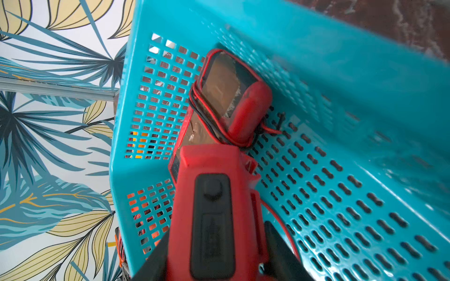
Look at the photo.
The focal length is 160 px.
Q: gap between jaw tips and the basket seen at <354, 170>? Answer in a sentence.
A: Right now, the basket is 11 cm from the gripper tips.
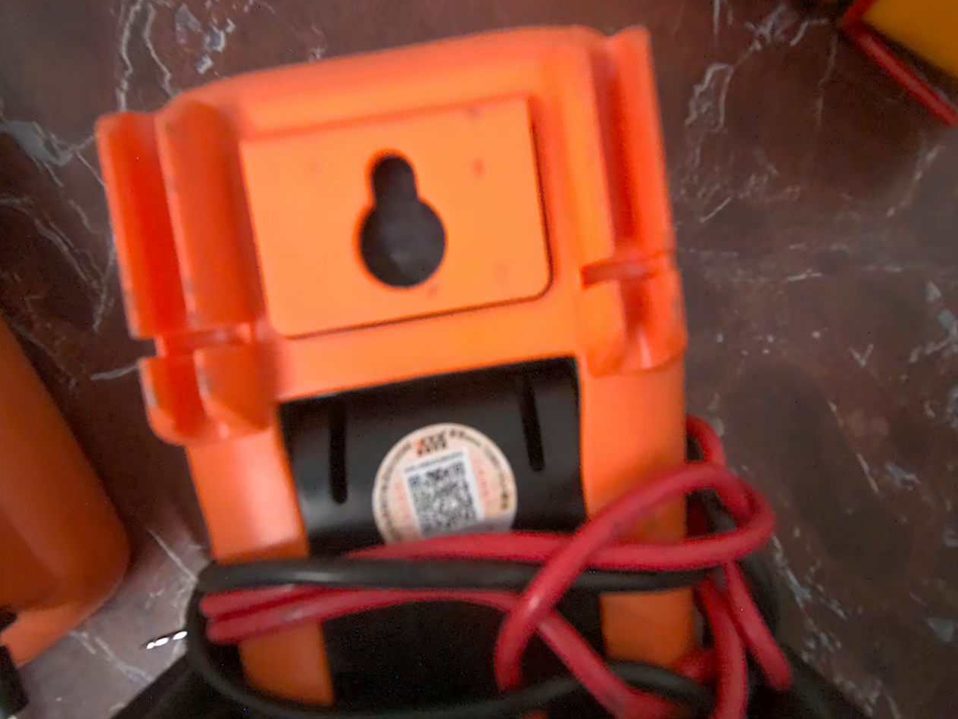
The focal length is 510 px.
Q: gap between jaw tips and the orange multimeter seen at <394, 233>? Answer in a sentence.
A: Right now, the orange multimeter seen at <394, 233> is 7 cm from the gripper tips.
